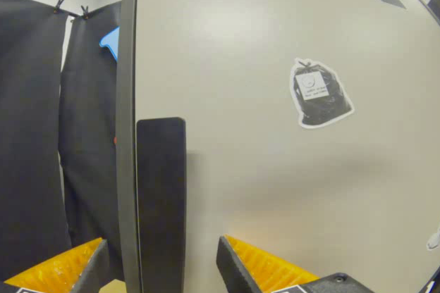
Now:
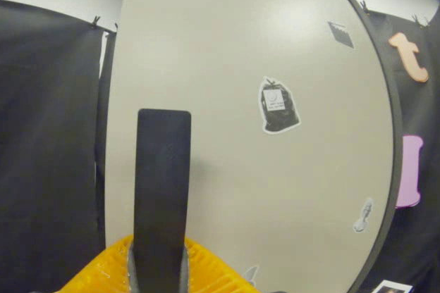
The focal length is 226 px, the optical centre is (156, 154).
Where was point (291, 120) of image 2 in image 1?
[339, 107]
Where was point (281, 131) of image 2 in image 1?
[325, 123]
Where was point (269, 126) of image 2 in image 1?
[308, 119]
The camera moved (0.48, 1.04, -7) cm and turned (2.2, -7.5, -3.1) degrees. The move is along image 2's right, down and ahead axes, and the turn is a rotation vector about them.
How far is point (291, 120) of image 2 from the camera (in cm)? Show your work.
Match in image 1: (339, 107)
Lens distortion: too large to triangulate
Depth ≈ 15.0 cm
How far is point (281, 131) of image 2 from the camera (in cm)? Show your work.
Match in image 1: (325, 123)
Lens distortion: too large to triangulate
Depth ≈ 15.3 cm
